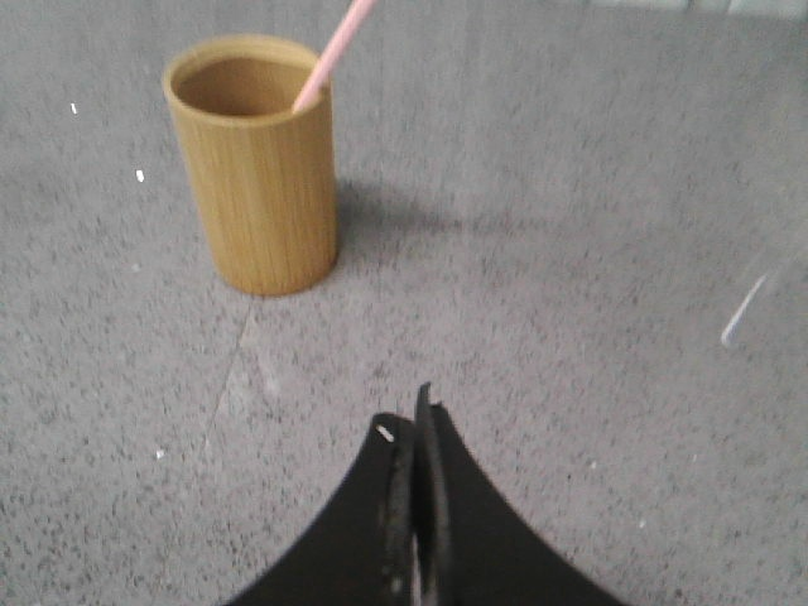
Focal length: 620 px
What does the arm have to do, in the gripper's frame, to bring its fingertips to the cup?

7.3 cm left; 2.4 cm up; 20.7 cm forward.

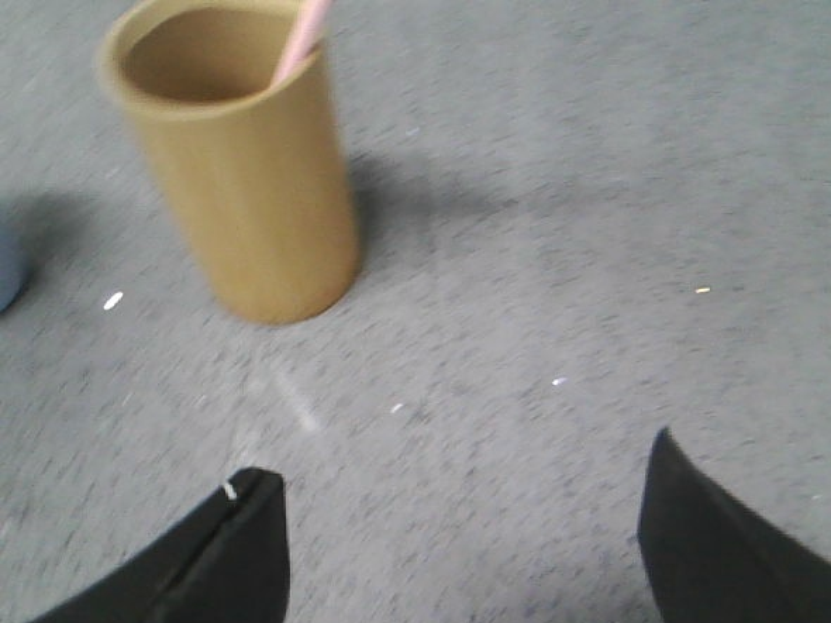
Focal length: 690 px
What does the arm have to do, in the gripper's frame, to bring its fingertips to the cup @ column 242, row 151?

7.8 cm left; 4.0 cm up; 16.0 cm forward.

